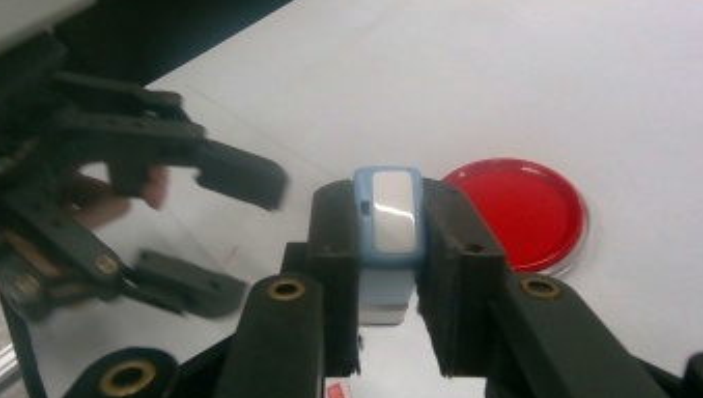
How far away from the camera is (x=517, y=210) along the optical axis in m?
0.23

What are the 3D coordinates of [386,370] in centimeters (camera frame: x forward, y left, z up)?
(19.9, -1.5, -7.5)

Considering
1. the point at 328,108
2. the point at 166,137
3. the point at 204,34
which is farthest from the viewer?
the point at 204,34

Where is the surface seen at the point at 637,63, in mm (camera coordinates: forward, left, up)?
(302, -192, 91)

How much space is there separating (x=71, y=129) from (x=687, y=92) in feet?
1.08

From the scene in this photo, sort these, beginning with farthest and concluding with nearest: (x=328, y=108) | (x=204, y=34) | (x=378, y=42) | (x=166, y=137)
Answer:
(x=204, y=34), (x=378, y=42), (x=328, y=108), (x=166, y=137)

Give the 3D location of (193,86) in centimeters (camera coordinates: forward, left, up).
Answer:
(44.2, 15.6, 11.2)

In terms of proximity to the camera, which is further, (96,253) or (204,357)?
(96,253)

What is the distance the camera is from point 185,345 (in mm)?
234

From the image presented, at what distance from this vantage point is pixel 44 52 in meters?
0.15

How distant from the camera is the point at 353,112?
13.54 inches

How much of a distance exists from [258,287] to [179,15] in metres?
0.87

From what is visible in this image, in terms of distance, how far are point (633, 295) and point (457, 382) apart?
0.09 metres

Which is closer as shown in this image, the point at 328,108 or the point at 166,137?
the point at 166,137

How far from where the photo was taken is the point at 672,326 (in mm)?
183

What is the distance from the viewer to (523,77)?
321 millimetres

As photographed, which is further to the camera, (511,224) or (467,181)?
(467,181)

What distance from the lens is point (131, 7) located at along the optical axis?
2.544 ft

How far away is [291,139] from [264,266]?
0.12 m

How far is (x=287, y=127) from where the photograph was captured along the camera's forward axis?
13.83 inches

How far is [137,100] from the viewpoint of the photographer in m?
0.20

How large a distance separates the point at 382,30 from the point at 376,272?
37.7cm

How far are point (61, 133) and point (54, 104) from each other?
1.2 cm
